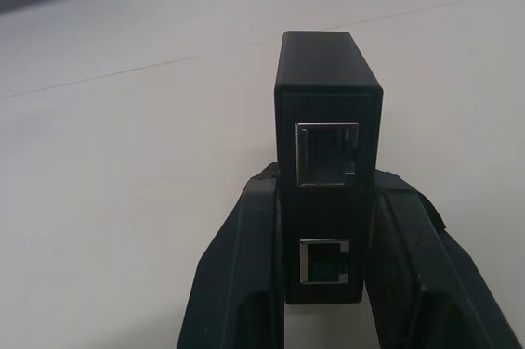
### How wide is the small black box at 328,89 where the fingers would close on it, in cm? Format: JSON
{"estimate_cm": 1.9}

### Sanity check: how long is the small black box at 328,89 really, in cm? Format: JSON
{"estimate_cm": 7.1}

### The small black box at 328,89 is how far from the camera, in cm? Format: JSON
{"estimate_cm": 7.0}

